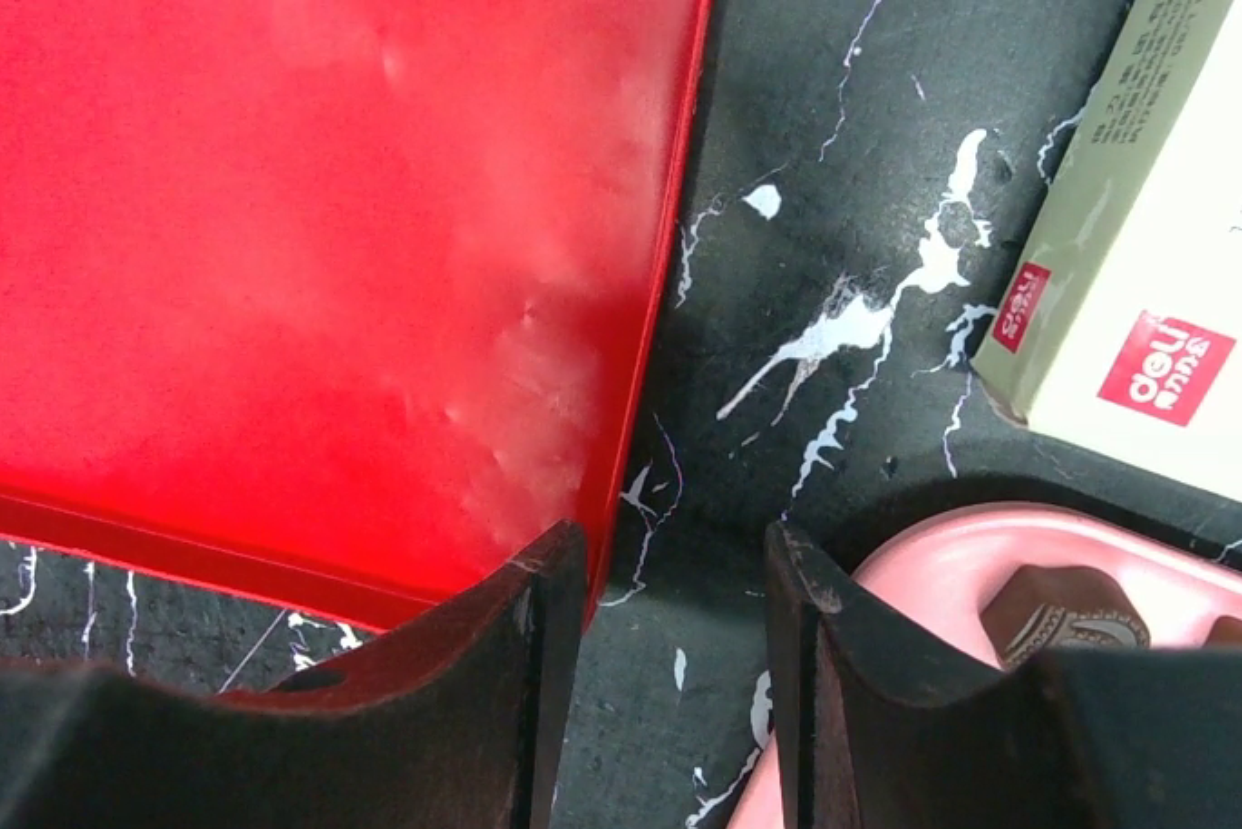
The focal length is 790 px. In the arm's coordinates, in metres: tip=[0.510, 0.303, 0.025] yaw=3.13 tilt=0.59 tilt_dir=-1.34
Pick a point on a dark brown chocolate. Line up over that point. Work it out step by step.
Dark brown chocolate: at (1059, 606)
Where the gripper would land: (675, 526)
Gap right in the image ≈ 0.069 m
Gap up in the image ≈ -0.005 m
Image right, in the arm's axes = (cos(yaw), sin(yaw)) = (cos(3.13), sin(3.13)) = (-1.000, 0.012)
Image up, in the arm's axes = (-sin(yaw), cos(yaw)) = (-0.012, -1.000)
Move = gap right × image right + gap up × image up = 0.069 × (-1.000, 0.012) + (-0.005) × (-0.012, -1.000) = (-0.069, 0.006) m
New position = tip + move = (0.510, 0.303) + (-0.069, 0.006) = (0.441, 0.309) m
Length of the move = √((-0.069)² + 0.006²) = 0.069 m
Lined up already (within 0.02 m)? 0.069 ≥ 0.02, so no
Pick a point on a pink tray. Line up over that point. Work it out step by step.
Pink tray: at (943, 566)
Where the gripper would land: (675, 526)
Gap right in the image ≈ 0.051 m
Gap up in the image ≈ -0.003 m
Image right, in the arm's axes = (cos(yaw), sin(yaw)) = (cos(3.13), sin(3.13)) = (-1.000, 0.012)
Image up, in the arm's axes = (-sin(yaw), cos(yaw)) = (-0.012, -1.000)
Move = gap right × image right + gap up × image up = 0.051 × (-1.000, 0.012) + (-0.003) × (-0.012, -1.000) = (-0.051, 0.004) m
New position = tip + move = (0.510, 0.303) + (-0.051, 0.004) = (0.459, 0.307) m
Length of the move = √((-0.051)² + 0.004²) = 0.051 m
Lined up already (within 0.02 m)? 0.051 ≥ 0.02, so no
